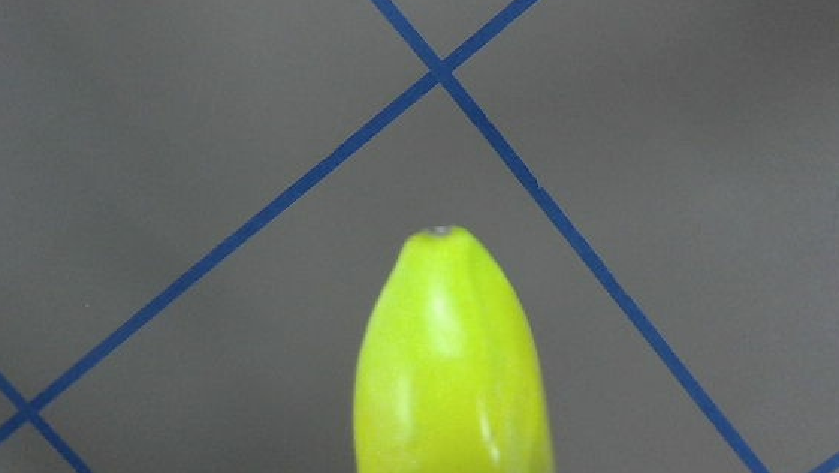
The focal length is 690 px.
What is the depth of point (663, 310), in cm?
48.2
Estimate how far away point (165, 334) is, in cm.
50.4
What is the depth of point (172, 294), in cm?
49.9
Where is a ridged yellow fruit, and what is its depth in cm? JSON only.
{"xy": [452, 431], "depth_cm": 12.5}
